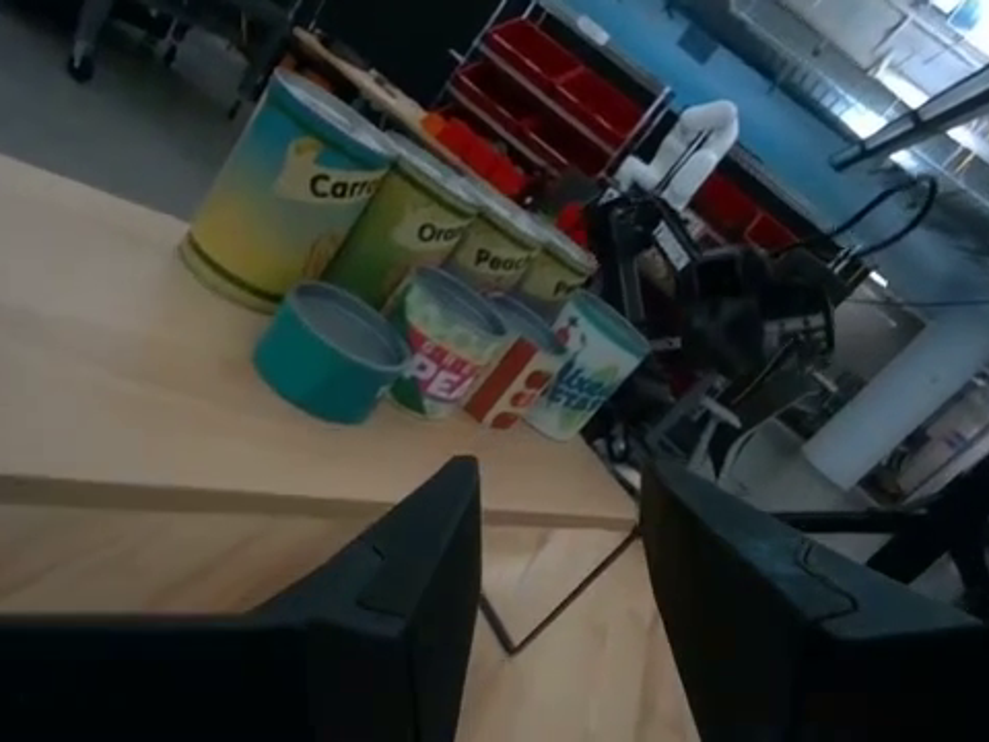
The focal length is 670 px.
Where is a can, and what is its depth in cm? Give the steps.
Position in the image: (301, 174)
Edges: (223, 165), (345, 233)
Apparent size = √((345 − 223)² + (233 − 165)²) = 140 px
Real size ≈ 6.2 cm
Distance = focal length × real size / apparent size = 670 × 6.2 / 140 = 29.7 cm
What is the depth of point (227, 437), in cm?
23.9
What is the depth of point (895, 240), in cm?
481.9
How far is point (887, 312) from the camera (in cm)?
485.1
